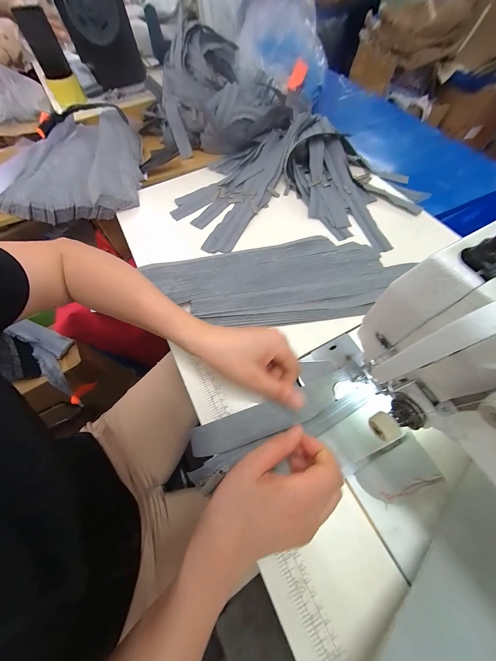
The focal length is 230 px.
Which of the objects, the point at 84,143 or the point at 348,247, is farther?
the point at 84,143

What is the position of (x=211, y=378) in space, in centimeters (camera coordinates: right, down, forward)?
(-5.0, 6.6, 30.9)

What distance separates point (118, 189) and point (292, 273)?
38.4cm

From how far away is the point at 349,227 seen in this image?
425 mm

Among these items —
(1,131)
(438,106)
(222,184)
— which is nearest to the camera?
(222,184)

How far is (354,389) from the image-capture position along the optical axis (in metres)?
0.290

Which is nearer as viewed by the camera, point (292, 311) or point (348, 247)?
point (292, 311)

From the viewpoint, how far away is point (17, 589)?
0.200 metres

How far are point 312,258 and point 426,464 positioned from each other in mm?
305

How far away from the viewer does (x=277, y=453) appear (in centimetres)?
21.6

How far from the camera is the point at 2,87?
0.626 m

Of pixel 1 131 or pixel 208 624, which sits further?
pixel 1 131

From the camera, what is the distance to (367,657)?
0.190 metres

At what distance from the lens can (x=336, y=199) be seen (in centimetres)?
45.2

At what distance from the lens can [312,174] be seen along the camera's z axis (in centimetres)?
47.4

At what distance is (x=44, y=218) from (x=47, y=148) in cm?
26.0

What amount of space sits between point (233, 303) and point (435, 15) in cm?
223.8

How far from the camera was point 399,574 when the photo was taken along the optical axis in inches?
8.47

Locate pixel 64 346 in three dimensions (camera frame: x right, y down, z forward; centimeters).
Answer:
(-44.8, 3.8, 55.2)

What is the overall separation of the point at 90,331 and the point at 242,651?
1024 mm

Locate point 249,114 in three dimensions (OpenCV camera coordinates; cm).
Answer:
(0.4, -50.1, 52.6)

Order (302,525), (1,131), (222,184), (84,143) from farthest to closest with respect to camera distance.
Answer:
1. (1,131)
2. (84,143)
3. (222,184)
4. (302,525)

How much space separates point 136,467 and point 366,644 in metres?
0.385
